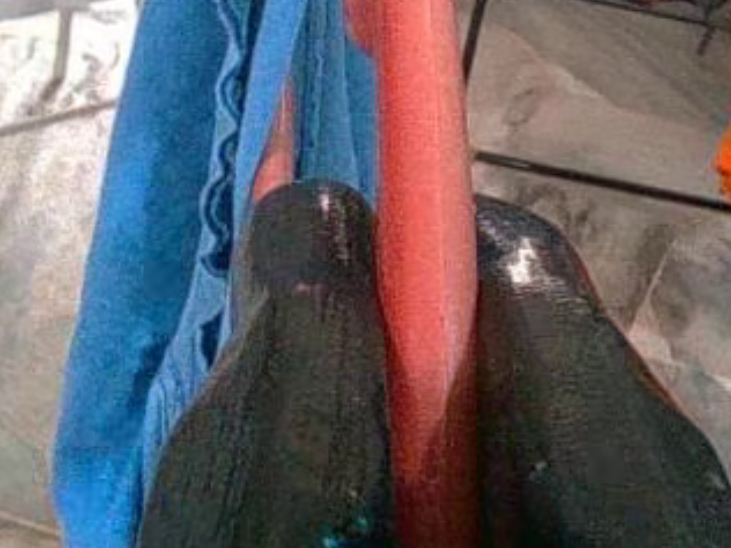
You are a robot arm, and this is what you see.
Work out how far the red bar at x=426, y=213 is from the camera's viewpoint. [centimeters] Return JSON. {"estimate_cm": 7}
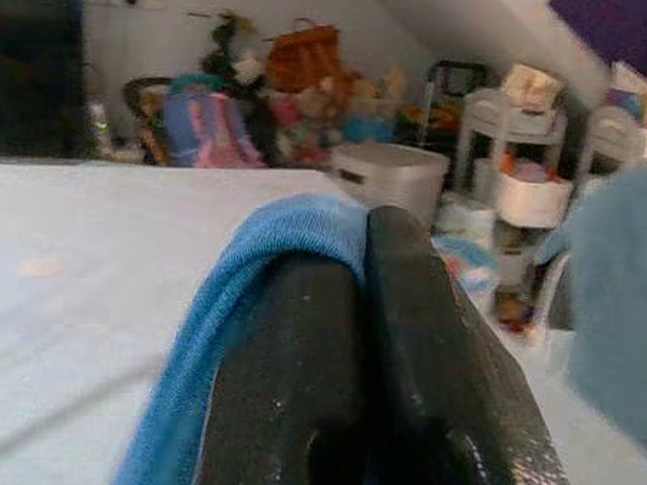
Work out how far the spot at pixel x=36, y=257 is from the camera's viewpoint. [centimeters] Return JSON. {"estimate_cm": 53}
